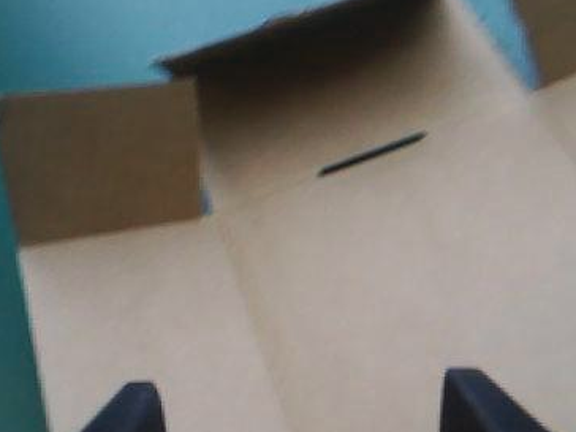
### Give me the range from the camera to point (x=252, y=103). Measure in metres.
0.451 metres.

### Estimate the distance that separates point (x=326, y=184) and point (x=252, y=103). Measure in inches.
2.9 inches.

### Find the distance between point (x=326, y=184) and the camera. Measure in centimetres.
41.1 centimetres.

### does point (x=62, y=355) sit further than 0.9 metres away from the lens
No.

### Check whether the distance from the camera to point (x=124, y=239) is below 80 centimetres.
Yes.

